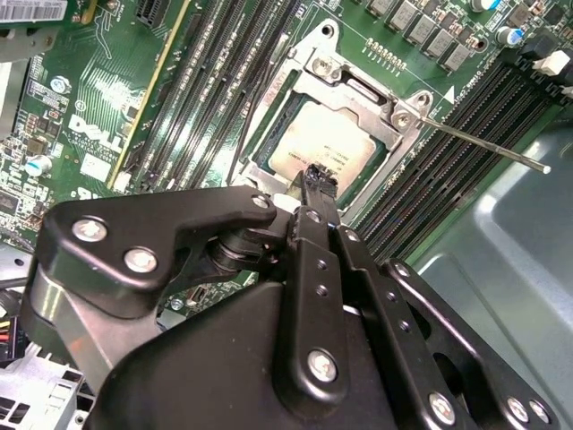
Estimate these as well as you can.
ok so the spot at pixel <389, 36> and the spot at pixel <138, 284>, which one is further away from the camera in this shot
the spot at pixel <389, 36>
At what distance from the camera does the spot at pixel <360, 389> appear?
2.8 inches
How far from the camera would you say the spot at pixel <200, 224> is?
3.6 inches
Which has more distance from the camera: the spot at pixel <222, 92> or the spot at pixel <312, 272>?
the spot at pixel <222, 92>
